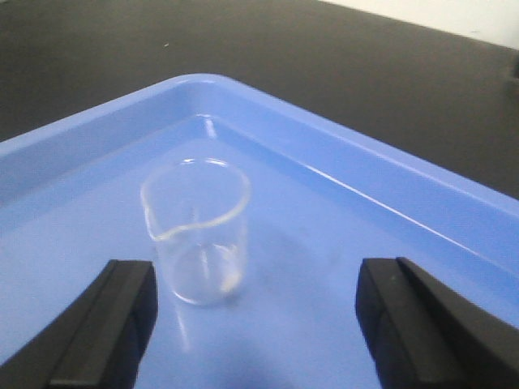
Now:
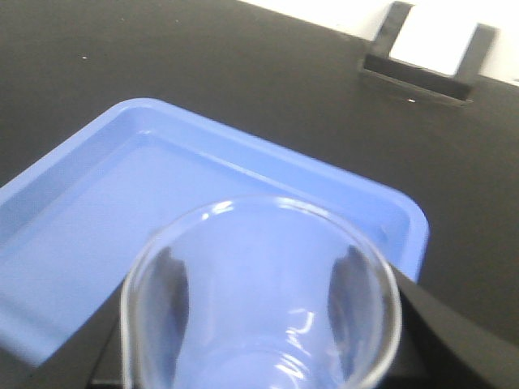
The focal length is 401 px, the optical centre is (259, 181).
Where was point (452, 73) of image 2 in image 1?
out of view
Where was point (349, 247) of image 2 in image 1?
moved
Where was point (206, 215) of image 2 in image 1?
moved
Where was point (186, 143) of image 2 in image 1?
[249, 131]
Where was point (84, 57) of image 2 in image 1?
[167, 44]
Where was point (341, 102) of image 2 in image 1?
[477, 111]
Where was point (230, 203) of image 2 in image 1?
moved
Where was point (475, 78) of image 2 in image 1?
out of view
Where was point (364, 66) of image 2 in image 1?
[512, 74]
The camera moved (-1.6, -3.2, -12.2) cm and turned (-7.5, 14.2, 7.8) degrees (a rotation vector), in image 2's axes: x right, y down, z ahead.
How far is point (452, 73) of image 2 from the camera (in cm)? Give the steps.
Match in image 1: out of view, so can't triangulate
Depth ≈ 53.2 cm
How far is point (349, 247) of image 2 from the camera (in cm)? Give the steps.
Match in image 1: it moved, so can't triangulate
Depth ≈ 10.7 cm
